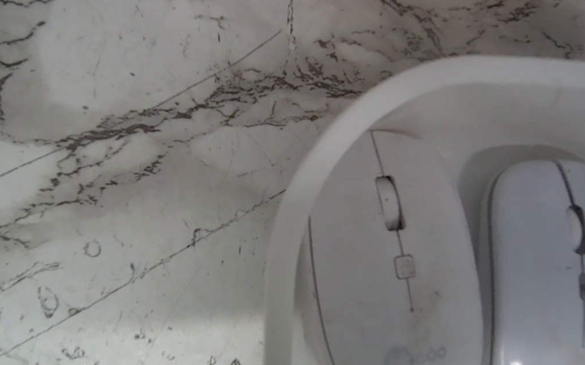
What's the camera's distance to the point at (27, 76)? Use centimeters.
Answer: 12.8 cm.
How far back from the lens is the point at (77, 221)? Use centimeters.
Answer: 13.1 cm.
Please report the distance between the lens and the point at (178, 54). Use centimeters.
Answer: 13.7 cm.
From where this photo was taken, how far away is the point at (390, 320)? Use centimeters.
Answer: 11.9 cm.
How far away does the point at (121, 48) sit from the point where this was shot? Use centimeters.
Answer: 13.3 cm.
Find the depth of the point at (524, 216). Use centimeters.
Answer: 13.7 cm.
